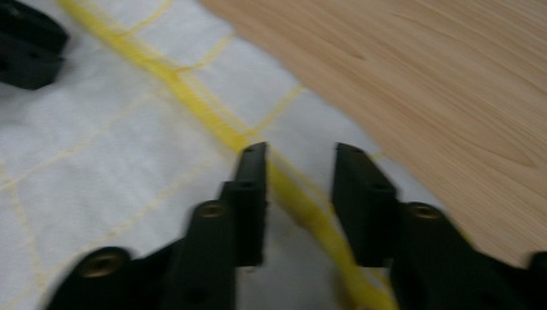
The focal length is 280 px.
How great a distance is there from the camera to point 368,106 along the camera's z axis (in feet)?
0.481

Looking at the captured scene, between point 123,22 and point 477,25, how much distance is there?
22.2 cm

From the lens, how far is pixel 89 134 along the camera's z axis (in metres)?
0.132

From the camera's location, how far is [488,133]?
142 millimetres

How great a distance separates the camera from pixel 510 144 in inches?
5.50

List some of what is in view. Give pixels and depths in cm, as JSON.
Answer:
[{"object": "yellow hem", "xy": [213, 123], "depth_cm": 13.8}]

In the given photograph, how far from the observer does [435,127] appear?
5.61 inches

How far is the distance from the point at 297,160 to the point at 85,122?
104mm

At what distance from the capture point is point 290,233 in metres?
0.115

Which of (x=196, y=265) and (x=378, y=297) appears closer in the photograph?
(x=196, y=265)

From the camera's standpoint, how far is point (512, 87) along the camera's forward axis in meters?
0.157

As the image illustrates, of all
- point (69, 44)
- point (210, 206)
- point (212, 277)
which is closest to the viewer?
point (212, 277)

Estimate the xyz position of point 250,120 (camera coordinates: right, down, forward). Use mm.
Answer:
(-11, -17, 139)

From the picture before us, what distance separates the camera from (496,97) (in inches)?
6.02

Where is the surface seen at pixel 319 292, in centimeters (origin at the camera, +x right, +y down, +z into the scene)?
(1.7, 5.0, 10.1)

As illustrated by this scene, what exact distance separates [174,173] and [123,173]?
2.3 centimetres

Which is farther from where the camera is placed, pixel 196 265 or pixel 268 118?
pixel 268 118

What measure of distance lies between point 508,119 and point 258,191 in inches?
5.92
